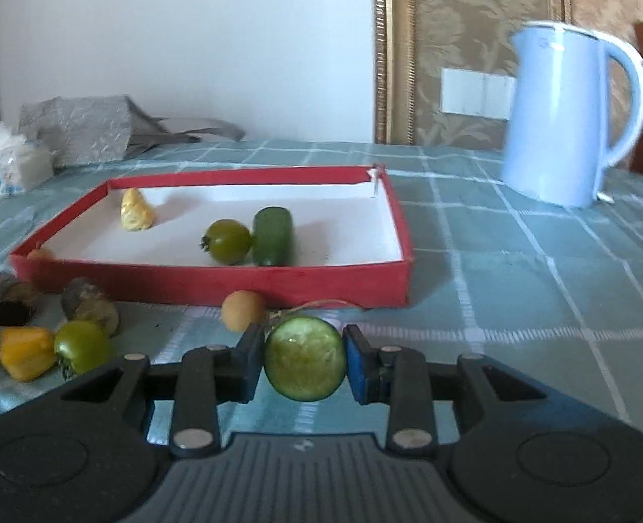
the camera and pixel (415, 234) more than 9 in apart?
yes
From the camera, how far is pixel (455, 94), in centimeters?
The depth is 64.3 cm.
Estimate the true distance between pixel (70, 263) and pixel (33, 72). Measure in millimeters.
Looks like 1076 mm.
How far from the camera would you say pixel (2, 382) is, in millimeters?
Its depth is about 160 mm.
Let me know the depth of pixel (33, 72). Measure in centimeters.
Around 78.8 cm.
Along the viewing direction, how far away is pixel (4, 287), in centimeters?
Looks like 19.8 cm.
